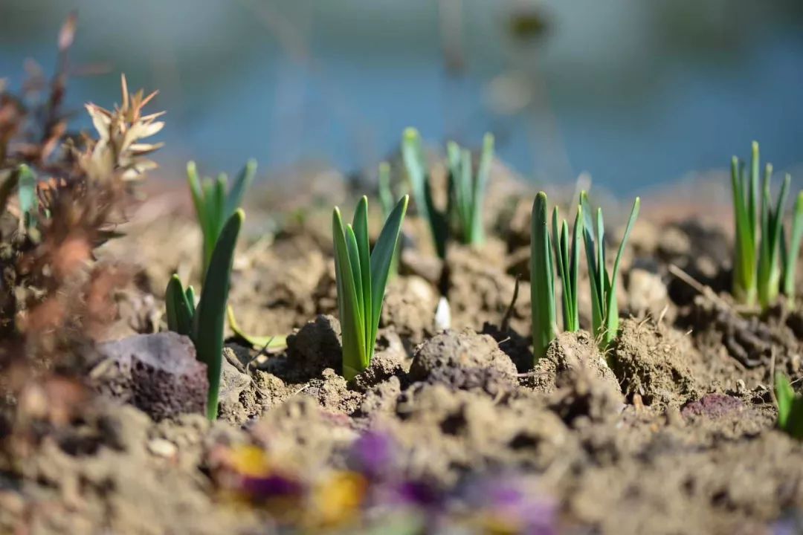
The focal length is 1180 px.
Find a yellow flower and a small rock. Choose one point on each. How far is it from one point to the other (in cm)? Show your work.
Yellow flower: at (339, 497), depth ~ 37.1 cm
Small rock: at (153, 374), depth ~ 45.8 cm
Gap across the image ~ 8.3 cm
Depth gap = 45.8 - 37.1 = 8.7 cm
Distance = sqrt(gap across the image**2 + depth gap**2) = sqrt(8.3**2 + 8.7**2) = 12.0 cm
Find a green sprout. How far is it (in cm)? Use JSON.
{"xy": [207, 308], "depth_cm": 46.4}
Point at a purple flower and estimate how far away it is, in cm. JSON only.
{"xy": [271, 487], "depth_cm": 38.4}
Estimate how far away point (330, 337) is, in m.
0.551
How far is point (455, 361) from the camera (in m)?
0.478
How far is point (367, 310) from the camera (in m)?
0.516
